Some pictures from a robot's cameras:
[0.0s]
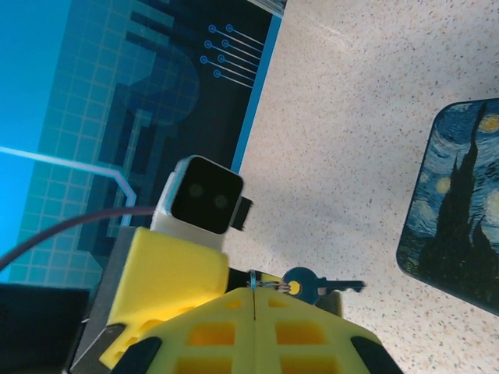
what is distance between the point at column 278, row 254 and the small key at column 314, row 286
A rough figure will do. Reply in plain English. The distance is about 37 centimetres.
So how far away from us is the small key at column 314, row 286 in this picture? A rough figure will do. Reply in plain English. 14 centimetres from the camera.
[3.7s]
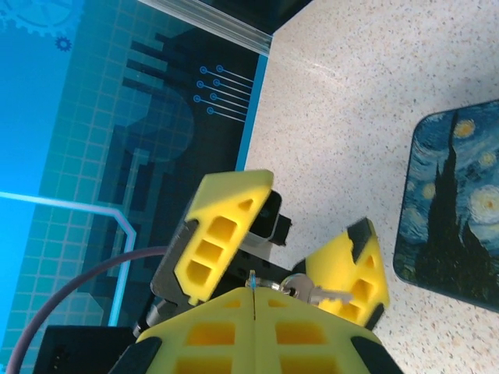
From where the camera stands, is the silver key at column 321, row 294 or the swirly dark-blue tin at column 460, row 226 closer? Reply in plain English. The silver key is in front.
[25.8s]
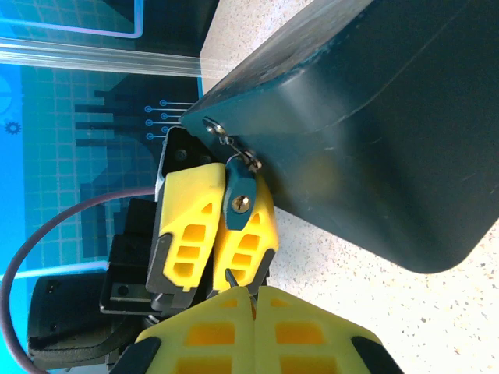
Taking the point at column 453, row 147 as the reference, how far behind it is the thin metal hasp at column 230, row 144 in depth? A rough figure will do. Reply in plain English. Approximately 6 centimetres.
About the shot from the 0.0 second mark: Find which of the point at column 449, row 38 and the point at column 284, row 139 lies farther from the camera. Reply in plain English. Probably the point at column 284, row 139.
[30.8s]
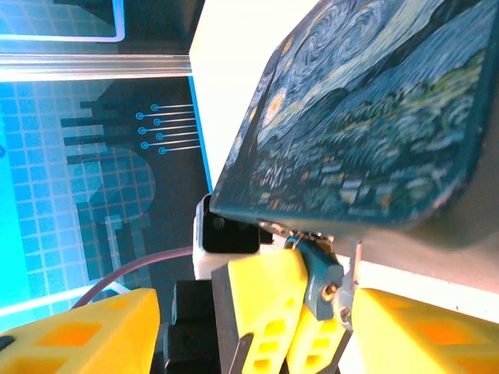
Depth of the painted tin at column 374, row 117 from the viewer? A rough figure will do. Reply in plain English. Somewhere near 8 centimetres.
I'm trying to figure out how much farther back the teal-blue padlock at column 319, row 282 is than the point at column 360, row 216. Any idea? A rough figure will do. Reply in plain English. It's 5 centimetres farther away.
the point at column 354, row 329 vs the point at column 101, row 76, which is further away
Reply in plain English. The point at column 101, row 76, I'd say.
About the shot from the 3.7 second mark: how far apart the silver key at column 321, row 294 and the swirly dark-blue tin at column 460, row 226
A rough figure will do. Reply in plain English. About 11 centimetres.
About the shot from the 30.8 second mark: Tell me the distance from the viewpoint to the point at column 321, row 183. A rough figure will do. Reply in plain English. 9 centimetres from the camera.
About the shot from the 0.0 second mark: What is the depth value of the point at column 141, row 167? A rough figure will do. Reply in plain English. Approximately 70 centimetres.
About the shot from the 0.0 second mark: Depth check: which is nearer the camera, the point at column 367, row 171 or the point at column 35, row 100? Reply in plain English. The closer one is the point at column 367, row 171.
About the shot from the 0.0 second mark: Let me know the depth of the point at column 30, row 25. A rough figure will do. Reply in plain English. Around 57 centimetres.
